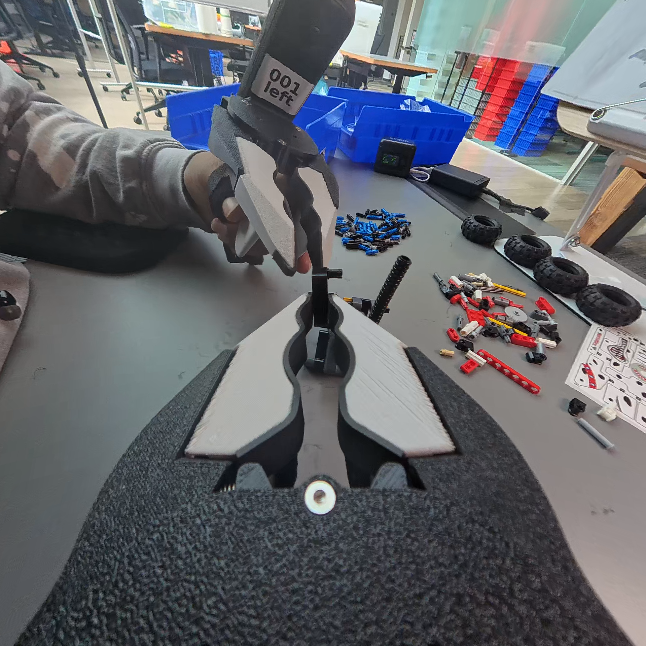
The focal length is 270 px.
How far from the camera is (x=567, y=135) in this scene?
4.356 metres

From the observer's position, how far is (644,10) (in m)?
0.282

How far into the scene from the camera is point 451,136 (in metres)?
0.621

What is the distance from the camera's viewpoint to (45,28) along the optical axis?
3776mm

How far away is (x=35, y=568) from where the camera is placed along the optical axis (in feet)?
0.420

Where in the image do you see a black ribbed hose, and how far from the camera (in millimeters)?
(389, 288), 141 millimeters

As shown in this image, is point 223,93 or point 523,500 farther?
point 223,93

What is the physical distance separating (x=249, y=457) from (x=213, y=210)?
0.584 ft

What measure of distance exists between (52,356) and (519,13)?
5.725 meters

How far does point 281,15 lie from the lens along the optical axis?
0.162 metres

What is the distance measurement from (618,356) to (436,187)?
16.95 inches

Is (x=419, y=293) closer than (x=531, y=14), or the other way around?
(x=419, y=293)

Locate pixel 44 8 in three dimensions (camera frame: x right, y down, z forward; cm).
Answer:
(-365.9, -413.7, 356.2)

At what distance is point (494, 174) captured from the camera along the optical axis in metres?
3.103

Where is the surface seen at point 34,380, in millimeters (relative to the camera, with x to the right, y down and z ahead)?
(-201, 40, 189)

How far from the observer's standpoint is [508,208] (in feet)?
1.732

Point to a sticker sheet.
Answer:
(615, 367)

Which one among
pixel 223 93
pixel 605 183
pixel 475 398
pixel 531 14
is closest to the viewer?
pixel 475 398

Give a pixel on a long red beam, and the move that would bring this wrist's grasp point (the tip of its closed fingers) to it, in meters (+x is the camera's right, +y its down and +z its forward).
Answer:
[508, 370], offset (0.163, 0.056, 0.086)

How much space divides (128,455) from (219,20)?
3.089m
